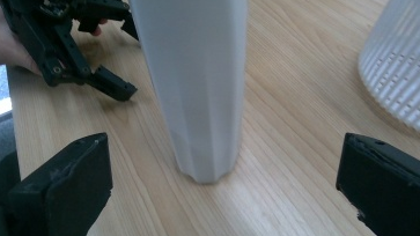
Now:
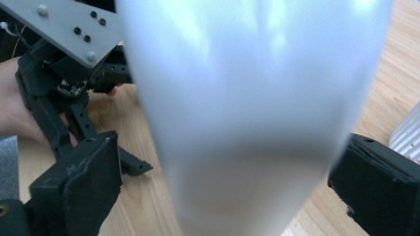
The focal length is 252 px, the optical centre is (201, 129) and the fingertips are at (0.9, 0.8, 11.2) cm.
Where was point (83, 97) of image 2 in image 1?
[67, 21]
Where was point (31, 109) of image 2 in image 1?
[17, 32]
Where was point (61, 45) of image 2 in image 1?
out of view
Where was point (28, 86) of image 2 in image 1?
[11, 2]
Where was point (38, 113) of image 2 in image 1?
[23, 32]
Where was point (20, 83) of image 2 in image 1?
[3, 6]
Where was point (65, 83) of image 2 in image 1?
[47, 3]
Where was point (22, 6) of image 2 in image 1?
out of view
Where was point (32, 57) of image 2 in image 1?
out of view
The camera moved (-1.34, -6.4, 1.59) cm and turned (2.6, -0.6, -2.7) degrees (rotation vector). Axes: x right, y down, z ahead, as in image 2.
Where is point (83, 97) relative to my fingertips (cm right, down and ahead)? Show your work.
Same point in image 1: (67, 21)
Lens distortion: small
Corrected for the turn = (67, 21) rotated by (-2.6, 0.6, 2.7) degrees = (78, 29)
Shift in y = 29 - 97 = -68 px
Pixels from centre = 29 - 129 = -100 px
Depth = (focal length * move down - pixels from centre * move ahead) / shift = (252 * (-6.4) - (-100) * 1.59) / (-68) = (-1612.8 - (-159)) / (-68) = -1453.8 / (-68) = 21.4 cm
Right of the camera = (x - centre x) * depth / focal length = (83 - 201) * 21.4 / 252 = -10.0 cm
Down from the camera = (y - centre y) * depth / focal length = (97 - 129) * 21.4 / 252 = -2.7 cm
Offset = (right, down, depth) - fingertips = (-10.0, -2.7, 21.4) - (0.9, 0.8, 11.2) = (-10.9, -3.5, 10.2) cm
Would the fingertips close on that exact spot? no
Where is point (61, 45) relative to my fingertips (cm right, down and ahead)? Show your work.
Same point in image 1: out of view, so can't triangulate
Depth by eye ~ 15.6 cm
Right of the camera = (x - centre x) * depth / focal length = (61 - 201) * 15.6 / 252 = -8.7 cm
Down from the camera = (y - centre y) * depth / focal length = (45 - 129) * 15.6 / 252 = -5.2 cm
Offset = (right, down, depth) - fingertips = (-8.7, -5.2, 15.6) - (0.9, 0.8, 11.2) = (-9.6, -6.0, 4.4) cm
Would the fingertips close on that exact spot? no
